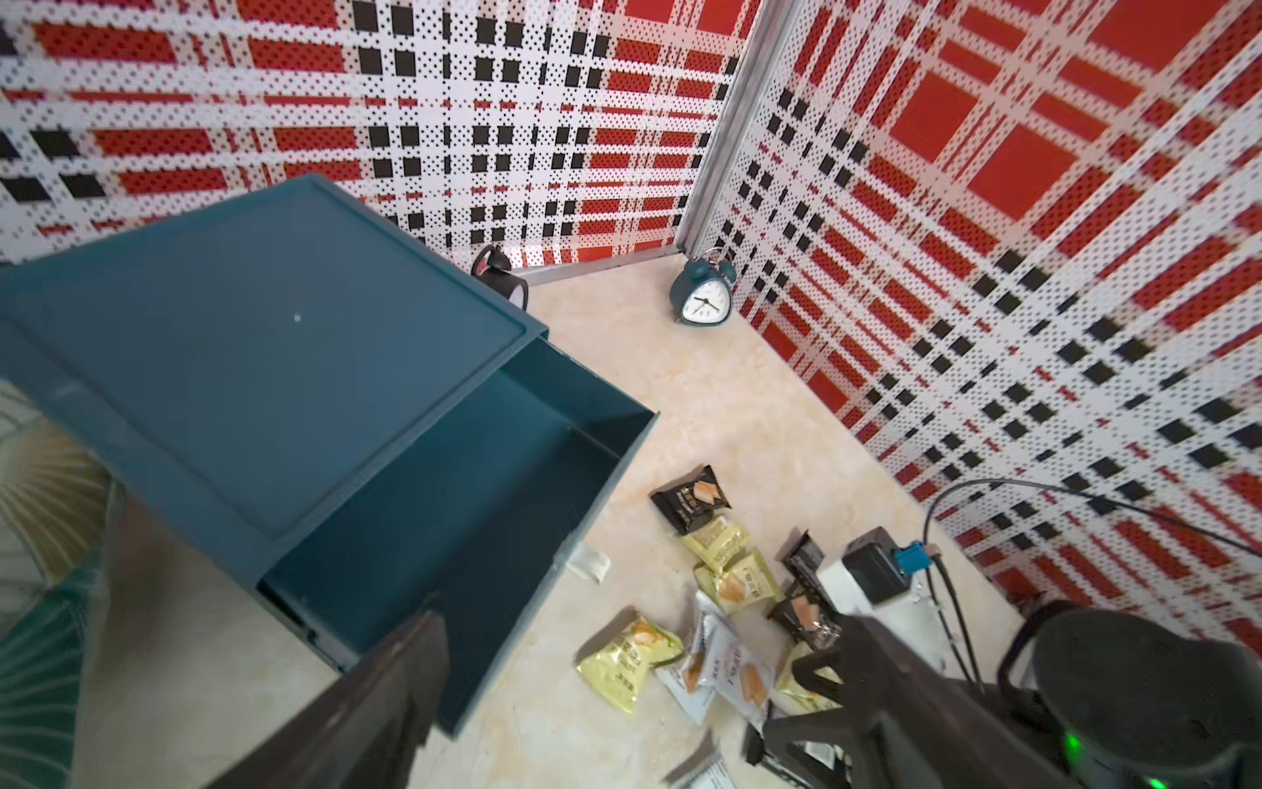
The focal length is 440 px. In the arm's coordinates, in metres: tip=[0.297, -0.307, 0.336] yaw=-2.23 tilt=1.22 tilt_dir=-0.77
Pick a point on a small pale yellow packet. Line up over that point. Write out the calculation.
Small pale yellow packet: pixel (615, 669)
Going straight down, the gripper lands at: (510, 764)
Gap right in the picture ~ 0.072 m
Gap up in the picture ~ 0.057 m
Picture right, in the arm's axes = (cos(yaw), sin(yaw)) = (cos(-2.23), sin(-2.23)) = (-0.612, -0.790)
Picture up, in the arm's axes = (-sin(yaw), cos(yaw)) = (0.790, -0.612)
Move = gap right * picture right + gap up * picture up = 0.072 * (-0.612, -0.790) + 0.057 * (0.790, -0.612) = (0.001, -0.092) m
Target = tip + move = (0.297, -0.307) + (0.001, -0.092) = (0.298, -0.399) m
Distance to move = sqrt(0.001**2 + (-0.092)**2) = 0.092 m
Lined up to begin with (within 0.02 m)? 0.092 >= 0.02, so no
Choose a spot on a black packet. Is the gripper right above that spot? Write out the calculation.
Black packet: pixel (685, 511)
Going straight down, the gripper lands at: (510, 764)
Gap right in the picture ~ 0.146 m
Gap up in the picture ~ 0.200 m
Picture right, in the arm's axes = (cos(yaw), sin(yaw)) = (cos(-2.23), sin(-2.23)) = (-0.612, -0.790)
Picture up, in the arm's axes = (-sin(yaw), cos(yaw)) = (0.790, -0.612)
Move = gap right * picture right + gap up * picture up = 0.146 * (-0.612, -0.790) + 0.200 * (0.790, -0.612) = (0.069, -0.238) m
Target = tip + move = (0.297, -0.307) + (0.069, -0.238) = (0.366, -0.545) m
Distance to move = sqrt(0.069**2 + (-0.238)**2) = 0.248 m
Lined up (within 0.02 m)? 0.248 >= 0.02, so no
